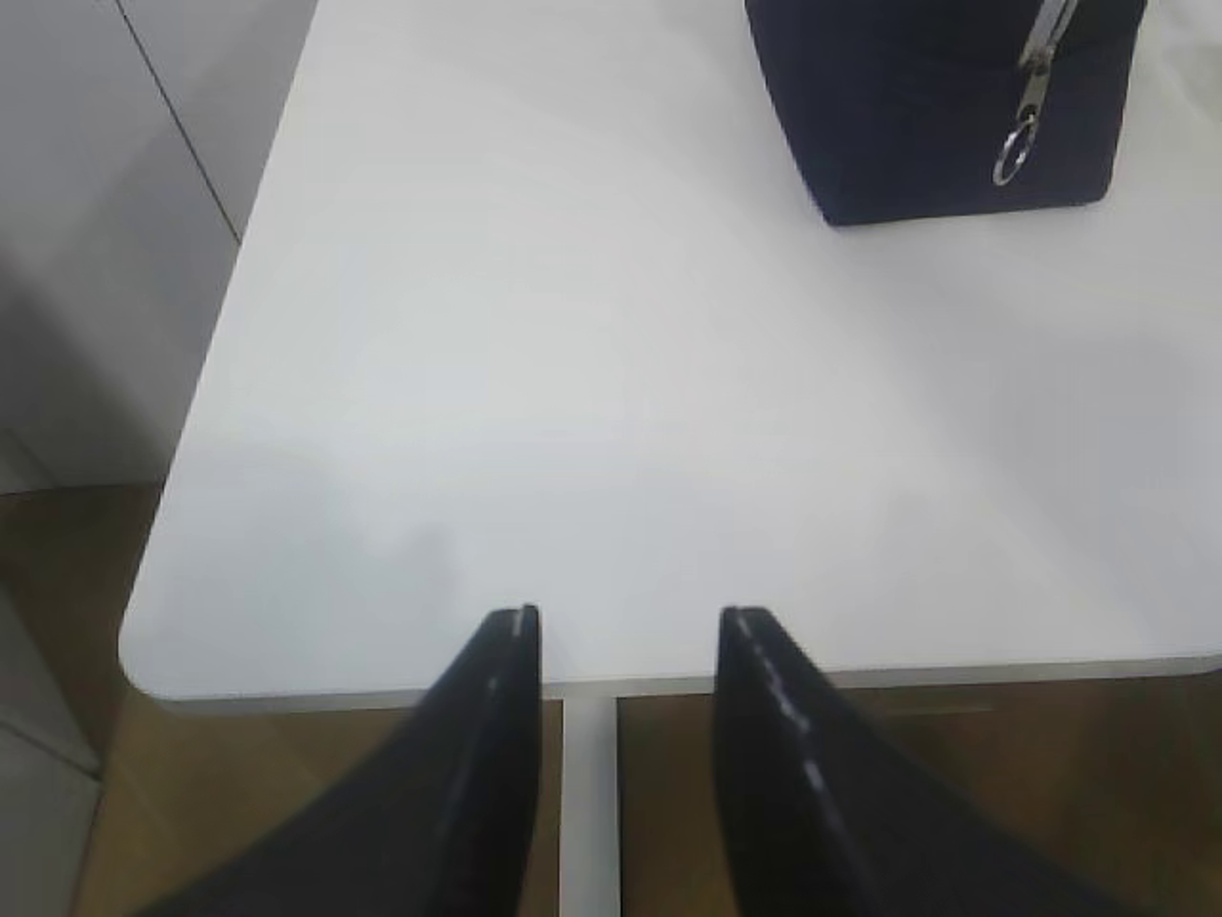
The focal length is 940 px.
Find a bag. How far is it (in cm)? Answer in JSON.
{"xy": [919, 106], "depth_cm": 39.4}
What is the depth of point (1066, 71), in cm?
37.9
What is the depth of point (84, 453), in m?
1.206
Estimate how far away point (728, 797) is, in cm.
10.7
